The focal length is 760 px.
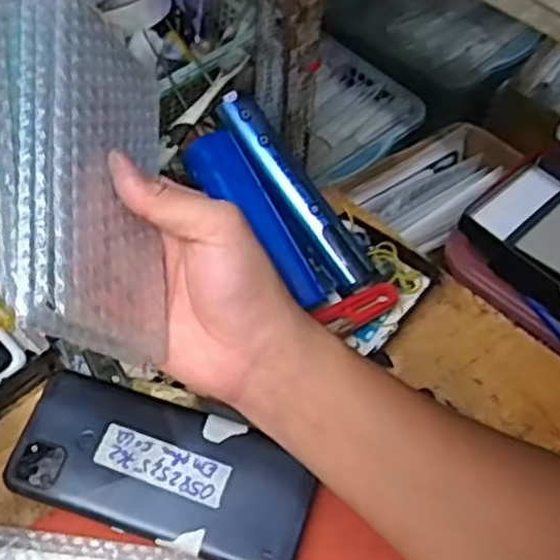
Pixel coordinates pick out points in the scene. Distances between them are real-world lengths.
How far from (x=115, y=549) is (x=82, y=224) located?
0.585 feet

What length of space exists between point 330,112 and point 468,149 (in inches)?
5.56

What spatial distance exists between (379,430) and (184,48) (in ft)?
1.175

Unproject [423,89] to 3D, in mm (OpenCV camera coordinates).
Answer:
(152, -203, 822)

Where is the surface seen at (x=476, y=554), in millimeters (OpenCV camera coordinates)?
(88, 124, 347)

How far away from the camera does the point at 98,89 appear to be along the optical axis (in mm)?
367

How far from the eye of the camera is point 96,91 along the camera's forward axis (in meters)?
0.365

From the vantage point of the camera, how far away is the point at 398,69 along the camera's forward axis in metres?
0.833

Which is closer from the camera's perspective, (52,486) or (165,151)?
(52,486)

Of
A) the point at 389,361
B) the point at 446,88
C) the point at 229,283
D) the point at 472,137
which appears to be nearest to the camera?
the point at 229,283

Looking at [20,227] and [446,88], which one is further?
[446,88]

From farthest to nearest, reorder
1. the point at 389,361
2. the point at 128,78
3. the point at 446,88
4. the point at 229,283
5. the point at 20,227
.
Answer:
1. the point at 446,88
2. the point at 389,361
3. the point at 128,78
4. the point at 229,283
5. the point at 20,227

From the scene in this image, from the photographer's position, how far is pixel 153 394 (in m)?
0.442

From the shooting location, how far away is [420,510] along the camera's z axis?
14.04 inches

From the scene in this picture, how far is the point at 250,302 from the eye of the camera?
36.0 centimetres

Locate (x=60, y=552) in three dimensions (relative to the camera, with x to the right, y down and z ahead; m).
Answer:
(-0.115, 0.143, 0.393)

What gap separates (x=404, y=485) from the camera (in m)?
0.359

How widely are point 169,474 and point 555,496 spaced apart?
193 mm

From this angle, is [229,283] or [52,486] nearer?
[229,283]

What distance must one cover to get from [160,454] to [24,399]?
103 millimetres

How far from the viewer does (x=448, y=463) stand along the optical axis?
35.7 centimetres

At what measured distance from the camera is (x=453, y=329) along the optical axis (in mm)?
492

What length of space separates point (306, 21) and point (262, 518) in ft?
0.936
